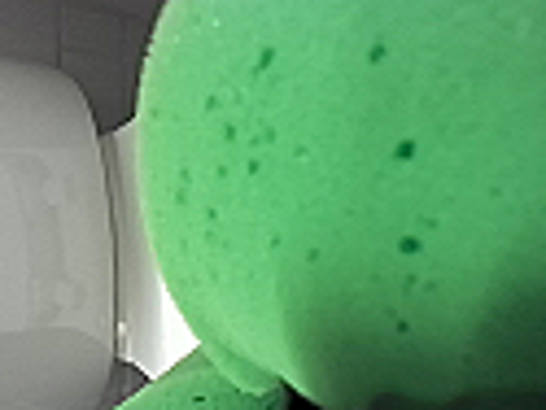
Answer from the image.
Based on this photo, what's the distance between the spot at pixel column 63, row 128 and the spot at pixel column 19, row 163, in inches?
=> 1.9 inches
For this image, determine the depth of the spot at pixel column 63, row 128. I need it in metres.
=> 0.338 metres
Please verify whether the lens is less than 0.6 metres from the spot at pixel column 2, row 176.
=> yes
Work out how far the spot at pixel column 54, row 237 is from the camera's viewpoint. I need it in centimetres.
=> 32.0 centimetres
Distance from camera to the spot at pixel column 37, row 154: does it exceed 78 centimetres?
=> no
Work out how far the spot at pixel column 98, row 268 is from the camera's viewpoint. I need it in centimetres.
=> 33.6 centimetres
